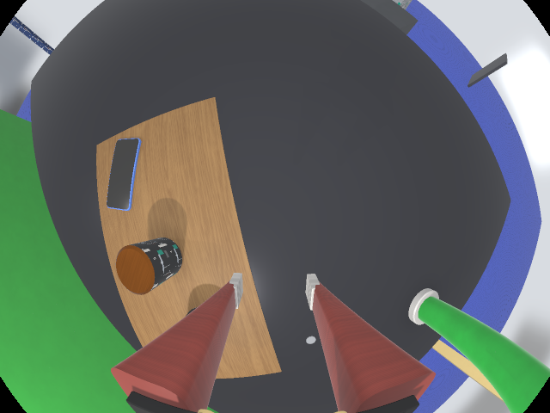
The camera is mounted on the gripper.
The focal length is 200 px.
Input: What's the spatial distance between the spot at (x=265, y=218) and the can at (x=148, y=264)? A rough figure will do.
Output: About 20 centimeters
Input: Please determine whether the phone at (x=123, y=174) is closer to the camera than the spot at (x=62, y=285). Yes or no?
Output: Yes
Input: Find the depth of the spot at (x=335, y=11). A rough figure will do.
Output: About 37 centimeters
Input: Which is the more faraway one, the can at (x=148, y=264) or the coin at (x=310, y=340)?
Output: The coin
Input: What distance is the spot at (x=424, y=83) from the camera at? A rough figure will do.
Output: About 37 centimeters
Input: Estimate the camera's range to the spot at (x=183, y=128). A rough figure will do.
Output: About 34 centimeters
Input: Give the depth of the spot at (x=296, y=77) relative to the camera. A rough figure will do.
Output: About 35 centimeters
